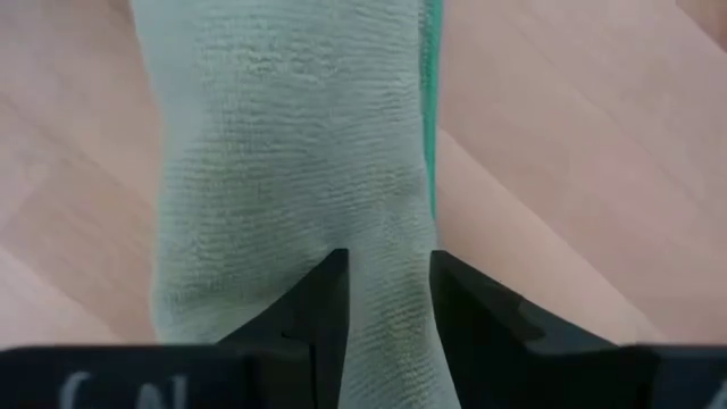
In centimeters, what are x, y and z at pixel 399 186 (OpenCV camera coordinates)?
(1.2, -0.6, 12.4)

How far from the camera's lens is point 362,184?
0.396 ft

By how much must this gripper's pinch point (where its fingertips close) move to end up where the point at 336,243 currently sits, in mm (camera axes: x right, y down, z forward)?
(-20, -6, 11)

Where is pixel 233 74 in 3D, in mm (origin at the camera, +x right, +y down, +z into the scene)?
(-39, -39, 109)

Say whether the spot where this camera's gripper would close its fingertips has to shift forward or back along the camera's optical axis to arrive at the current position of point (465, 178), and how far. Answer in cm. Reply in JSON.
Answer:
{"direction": "forward", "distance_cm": 2.8}

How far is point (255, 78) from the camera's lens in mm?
110

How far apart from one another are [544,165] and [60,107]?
17.9 cm

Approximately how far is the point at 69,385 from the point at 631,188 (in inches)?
6.53

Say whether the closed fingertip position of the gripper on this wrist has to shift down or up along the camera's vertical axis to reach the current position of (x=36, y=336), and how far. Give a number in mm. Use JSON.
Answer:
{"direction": "down", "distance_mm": 32}

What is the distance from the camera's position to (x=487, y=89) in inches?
5.29

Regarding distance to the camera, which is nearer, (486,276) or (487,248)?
(486,276)

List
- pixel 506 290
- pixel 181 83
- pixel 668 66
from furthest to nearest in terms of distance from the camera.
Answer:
pixel 668 66
pixel 181 83
pixel 506 290

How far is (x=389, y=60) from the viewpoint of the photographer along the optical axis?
0.119 m

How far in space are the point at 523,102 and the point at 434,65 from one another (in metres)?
0.035

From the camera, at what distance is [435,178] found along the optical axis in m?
0.136

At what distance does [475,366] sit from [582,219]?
8.9 centimetres

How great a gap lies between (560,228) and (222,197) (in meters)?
0.120

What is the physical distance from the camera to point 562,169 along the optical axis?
0.137 metres

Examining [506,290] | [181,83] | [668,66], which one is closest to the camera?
[506,290]

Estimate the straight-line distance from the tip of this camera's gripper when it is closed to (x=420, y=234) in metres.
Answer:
0.022

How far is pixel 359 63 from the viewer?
117mm

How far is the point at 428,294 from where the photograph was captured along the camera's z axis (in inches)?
4.97

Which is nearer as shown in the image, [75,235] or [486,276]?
[486,276]

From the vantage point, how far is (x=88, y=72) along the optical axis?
13.3cm

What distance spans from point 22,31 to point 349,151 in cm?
12.7

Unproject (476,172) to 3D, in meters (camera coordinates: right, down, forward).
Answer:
(0.041, -0.012, 0.137)

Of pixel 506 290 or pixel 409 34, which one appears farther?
pixel 409 34
